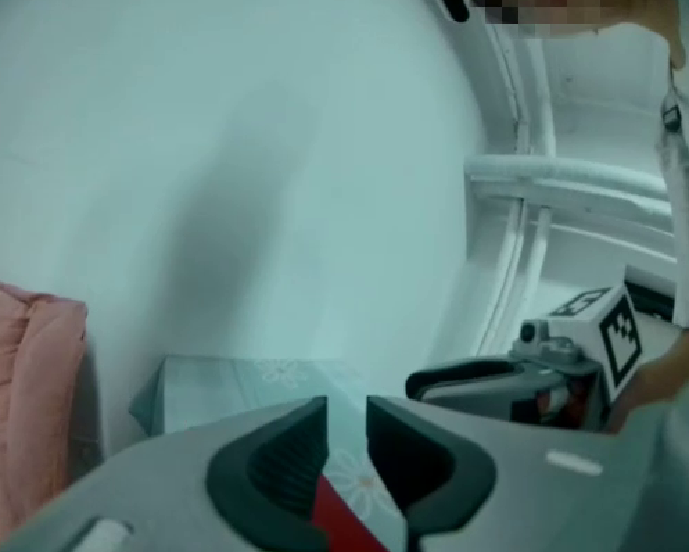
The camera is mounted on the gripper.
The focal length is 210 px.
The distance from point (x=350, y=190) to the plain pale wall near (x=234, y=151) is thirty-six centimetres.
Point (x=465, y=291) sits one hundred fifty-two centimetres from the camera.
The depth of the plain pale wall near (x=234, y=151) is forty-one centimetres.
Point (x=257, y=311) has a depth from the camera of fifty-three centimetres.
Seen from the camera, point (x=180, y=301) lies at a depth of forty centimetres.
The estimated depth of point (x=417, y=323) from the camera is one hundred seventeen centimetres.
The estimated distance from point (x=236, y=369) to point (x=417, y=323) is one hundred one centimetres.
